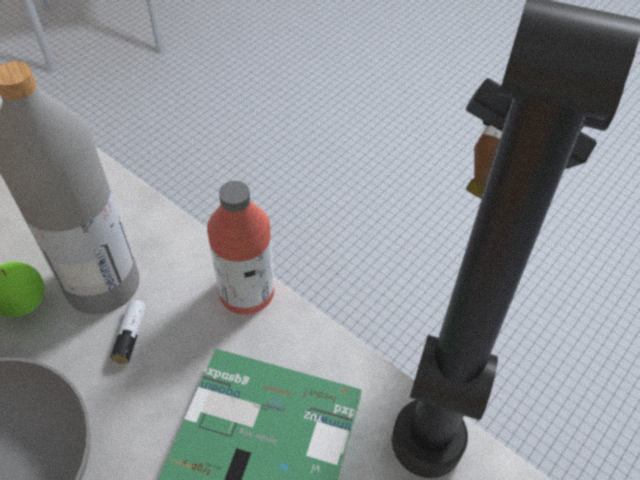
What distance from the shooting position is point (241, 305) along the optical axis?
0.76m

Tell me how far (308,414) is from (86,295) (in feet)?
0.91

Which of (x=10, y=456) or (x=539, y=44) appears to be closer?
(x=539, y=44)

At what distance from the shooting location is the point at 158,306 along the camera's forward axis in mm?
782

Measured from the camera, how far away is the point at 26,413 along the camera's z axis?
0.69 meters

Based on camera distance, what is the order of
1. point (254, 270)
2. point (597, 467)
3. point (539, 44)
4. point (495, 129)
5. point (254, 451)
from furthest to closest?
point (597, 467)
point (495, 129)
point (254, 270)
point (254, 451)
point (539, 44)

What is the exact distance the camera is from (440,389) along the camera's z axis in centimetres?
54.2

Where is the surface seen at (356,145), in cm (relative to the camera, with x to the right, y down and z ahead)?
(11.8, -30.5, 217.3)

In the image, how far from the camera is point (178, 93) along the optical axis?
231.0 centimetres

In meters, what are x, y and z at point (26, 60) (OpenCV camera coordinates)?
(-1.048, -0.641, 2.402)

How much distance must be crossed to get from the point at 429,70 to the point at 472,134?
0.34 m

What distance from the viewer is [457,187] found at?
2.07 metres

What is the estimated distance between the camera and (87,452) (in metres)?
0.61

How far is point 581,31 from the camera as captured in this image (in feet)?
1.15

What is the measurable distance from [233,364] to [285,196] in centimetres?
134.9

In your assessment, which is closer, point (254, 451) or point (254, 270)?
point (254, 451)

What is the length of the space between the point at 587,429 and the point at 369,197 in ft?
2.87
